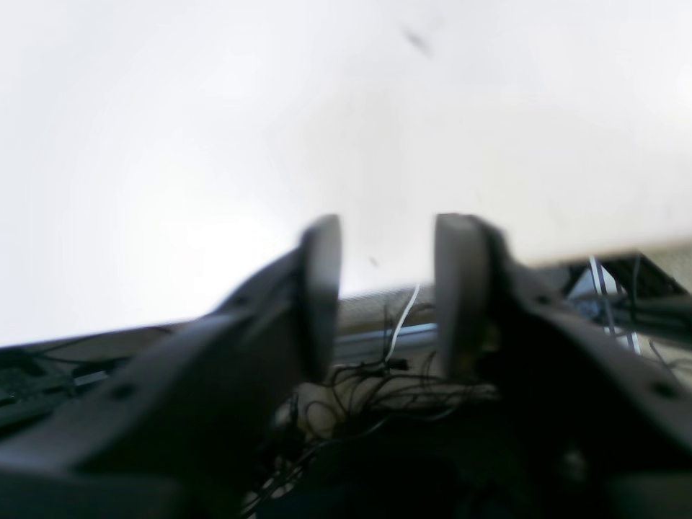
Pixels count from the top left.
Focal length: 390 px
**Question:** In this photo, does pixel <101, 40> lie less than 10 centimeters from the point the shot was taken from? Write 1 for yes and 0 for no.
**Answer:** 0

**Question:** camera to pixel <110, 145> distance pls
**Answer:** 20.6 centimeters

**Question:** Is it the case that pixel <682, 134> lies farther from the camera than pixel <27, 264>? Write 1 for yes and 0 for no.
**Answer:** 0

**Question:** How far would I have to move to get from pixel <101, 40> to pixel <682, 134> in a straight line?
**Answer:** 26.2 centimeters

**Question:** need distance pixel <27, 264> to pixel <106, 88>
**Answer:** 9.8 centimeters

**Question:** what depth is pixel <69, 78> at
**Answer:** 21.5 centimeters

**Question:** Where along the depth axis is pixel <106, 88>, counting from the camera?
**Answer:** 20.7 centimeters

